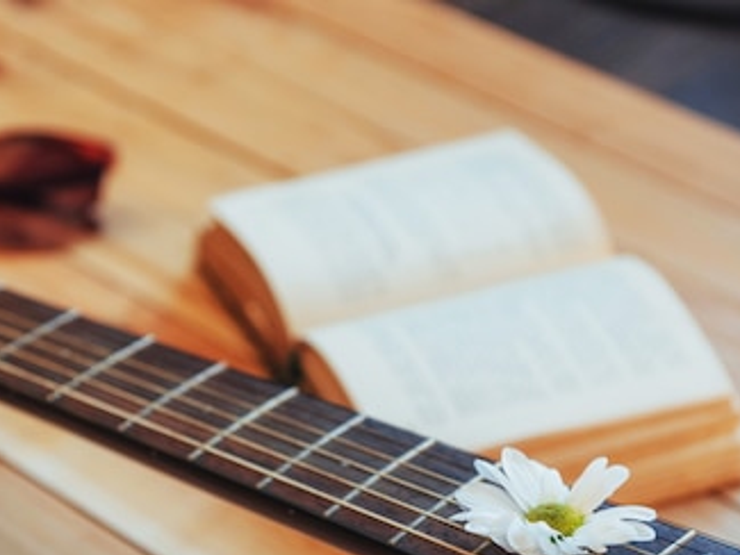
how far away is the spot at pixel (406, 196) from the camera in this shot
106.0 cm
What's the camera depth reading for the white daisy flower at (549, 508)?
83.3 cm
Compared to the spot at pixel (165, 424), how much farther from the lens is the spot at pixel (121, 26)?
32.9 cm
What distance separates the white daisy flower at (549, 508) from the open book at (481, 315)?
17.4 cm
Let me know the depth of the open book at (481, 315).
99.3 cm
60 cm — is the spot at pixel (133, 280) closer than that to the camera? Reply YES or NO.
NO
